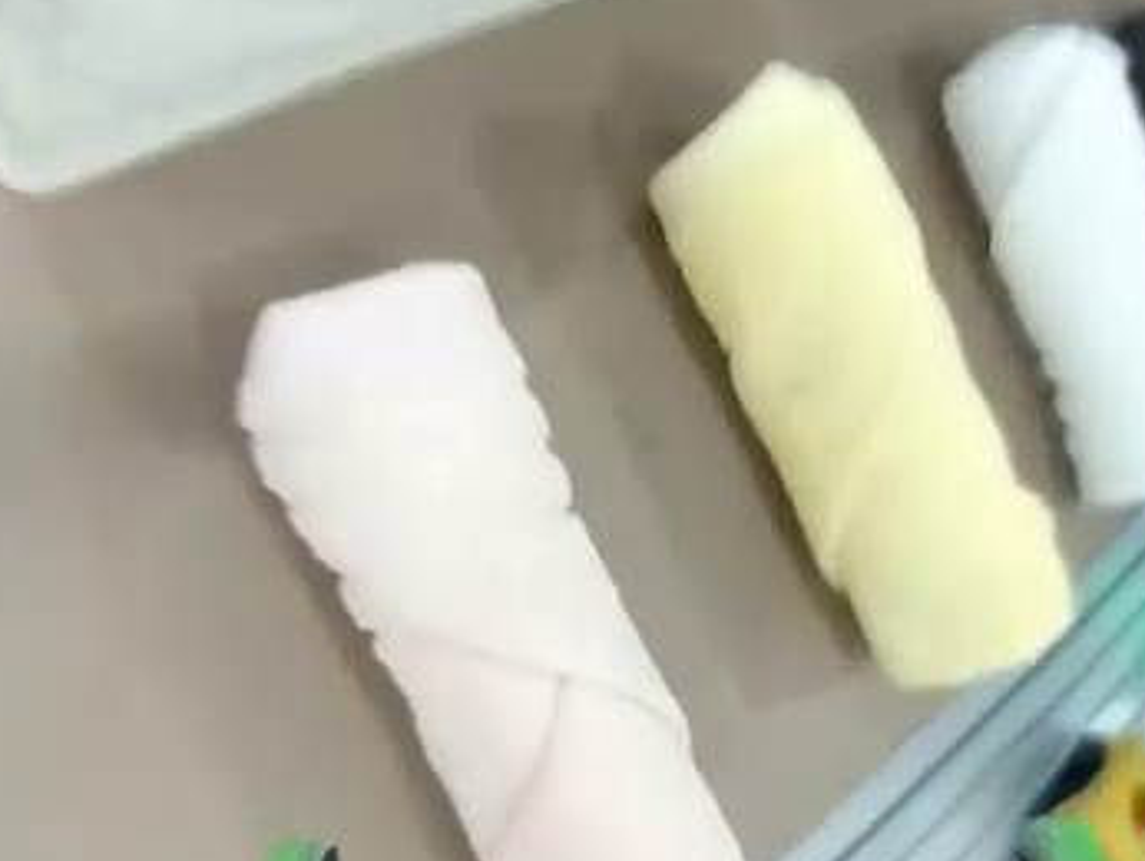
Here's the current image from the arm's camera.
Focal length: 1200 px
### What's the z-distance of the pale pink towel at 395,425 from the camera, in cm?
29.7 cm.

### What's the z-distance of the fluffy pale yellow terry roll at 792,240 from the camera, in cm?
38.0 cm.

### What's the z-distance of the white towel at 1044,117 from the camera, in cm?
46.3 cm.

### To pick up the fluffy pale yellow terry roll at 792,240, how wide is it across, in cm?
7.5 cm.

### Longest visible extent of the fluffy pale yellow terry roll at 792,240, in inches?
8.2 in.

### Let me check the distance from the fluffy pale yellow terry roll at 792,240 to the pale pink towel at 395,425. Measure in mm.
153 mm.

